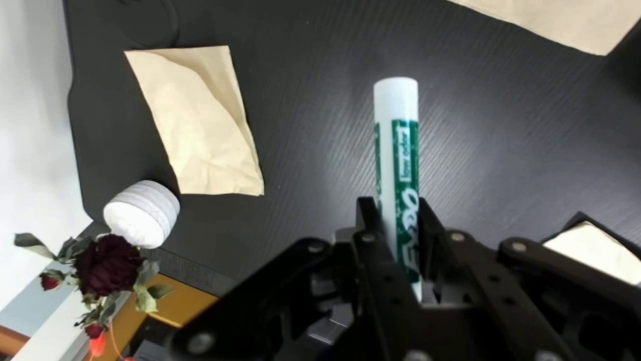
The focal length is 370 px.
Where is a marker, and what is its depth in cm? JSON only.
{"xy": [394, 89], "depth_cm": 15.6}
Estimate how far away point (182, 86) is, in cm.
35.6
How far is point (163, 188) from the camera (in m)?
0.456
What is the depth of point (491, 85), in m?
0.286
